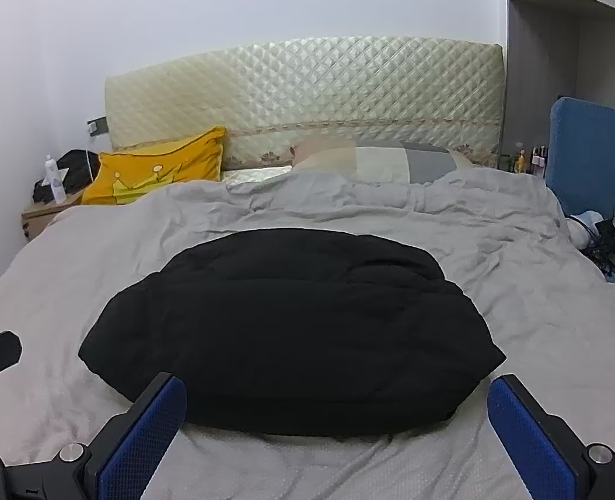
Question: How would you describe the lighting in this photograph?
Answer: Fairly even indoor lighting

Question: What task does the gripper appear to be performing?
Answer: It appears to be handling or folding a black fabric item.

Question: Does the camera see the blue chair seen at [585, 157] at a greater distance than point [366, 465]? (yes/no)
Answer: Yes.

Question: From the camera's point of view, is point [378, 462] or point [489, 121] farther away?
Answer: Point [489, 121].

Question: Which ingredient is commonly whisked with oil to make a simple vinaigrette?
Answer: Vinegar

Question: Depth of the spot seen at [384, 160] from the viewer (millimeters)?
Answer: 1162 millimeters.

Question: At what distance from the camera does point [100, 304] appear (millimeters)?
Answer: 715 millimeters.

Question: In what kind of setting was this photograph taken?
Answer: A bedroom

